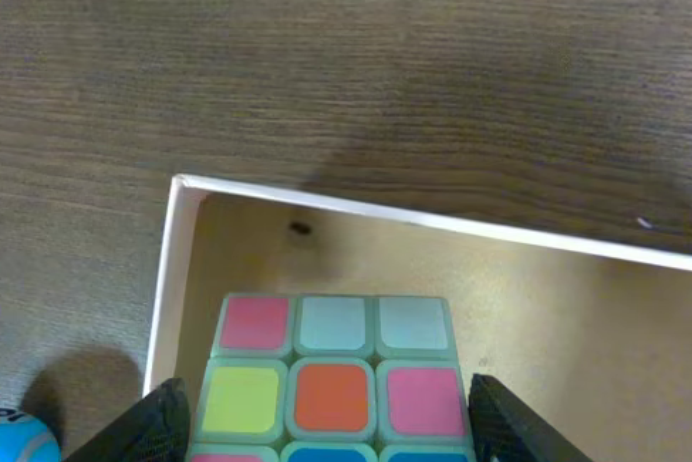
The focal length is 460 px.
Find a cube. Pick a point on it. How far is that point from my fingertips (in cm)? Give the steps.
Where the fingertips would meet: at (314, 403), depth ≈ 9.5 cm
Cube: at (330, 404), depth ≈ 8.8 cm
Forward = object depth - fingertip depth = 8.8 - 9.5 = -0.7 cm
Right of the fingertips ≈ 0.3 cm
Down from the fingertips ≈ -0.2 cm
Straight-line distance = sqrt(forward^2 + right^2 + down^2) = sqrt((-0.7)^2 + 0.3^2 + (-0.2)^2) = 0.8 cm
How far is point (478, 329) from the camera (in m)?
0.19
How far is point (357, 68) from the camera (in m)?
0.20
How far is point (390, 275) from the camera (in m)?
0.20
